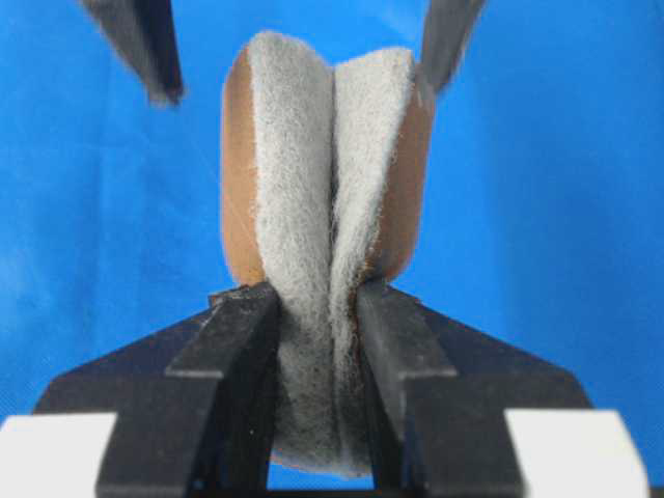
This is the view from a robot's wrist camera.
Which one's further back, pixel (610, 387) or pixel (351, 18)?
Options: pixel (351, 18) | pixel (610, 387)
pixel (351, 18)

Which is nearer to the camera, would you say: pixel (50, 170) or pixel (394, 148)?
Options: pixel (50, 170) | pixel (394, 148)
pixel (394, 148)

What depth would a depth sensor at the camera report for pixel (53, 342)?
Options: 30.7 cm | 19.0 cm | 49.6 cm
30.7 cm

Need depth of pixel (561, 280) from the camera.
Options: 68.4 cm | 306.4 cm | 144.8 cm | 32.4 cm
32.4 cm

please estimate depth for pixel (380, 19)
Options: 94.6 cm | 37.1 cm | 59.2 cm
37.1 cm

